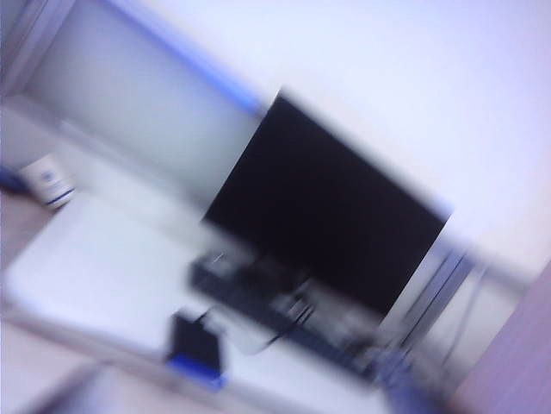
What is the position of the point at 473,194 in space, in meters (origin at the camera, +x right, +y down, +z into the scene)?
(0.565, -0.040, 1.166)

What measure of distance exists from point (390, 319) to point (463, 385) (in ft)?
1.16

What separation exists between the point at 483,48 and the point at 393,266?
63.5 cm

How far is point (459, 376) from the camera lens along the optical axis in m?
0.99

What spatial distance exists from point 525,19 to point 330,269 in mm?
868

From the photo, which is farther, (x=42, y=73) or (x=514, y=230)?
(x=514, y=230)

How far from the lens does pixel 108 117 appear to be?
0.84 metres

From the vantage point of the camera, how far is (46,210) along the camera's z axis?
774 millimetres

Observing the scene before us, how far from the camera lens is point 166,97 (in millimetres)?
857

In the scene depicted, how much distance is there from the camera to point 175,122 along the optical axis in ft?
2.87

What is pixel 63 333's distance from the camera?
46.0cm

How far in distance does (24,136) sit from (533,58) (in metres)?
1.29

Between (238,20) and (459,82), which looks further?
(459,82)

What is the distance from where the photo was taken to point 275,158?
0.85 meters

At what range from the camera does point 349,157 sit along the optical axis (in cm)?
88.6

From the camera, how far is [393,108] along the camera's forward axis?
1031 millimetres

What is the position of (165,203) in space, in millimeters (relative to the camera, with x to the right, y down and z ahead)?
(-269, -9, 899)

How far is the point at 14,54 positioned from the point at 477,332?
120.8 cm

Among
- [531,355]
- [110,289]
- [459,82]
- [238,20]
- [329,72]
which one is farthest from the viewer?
[459,82]

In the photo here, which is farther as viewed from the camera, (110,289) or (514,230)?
(514,230)

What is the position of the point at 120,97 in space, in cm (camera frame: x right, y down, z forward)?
(-34.4, -23.6, 83.4)

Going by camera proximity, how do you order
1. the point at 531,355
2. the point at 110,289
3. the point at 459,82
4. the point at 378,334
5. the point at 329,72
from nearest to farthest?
the point at 110,289
the point at 531,355
the point at 329,72
the point at 459,82
the point at 378,334
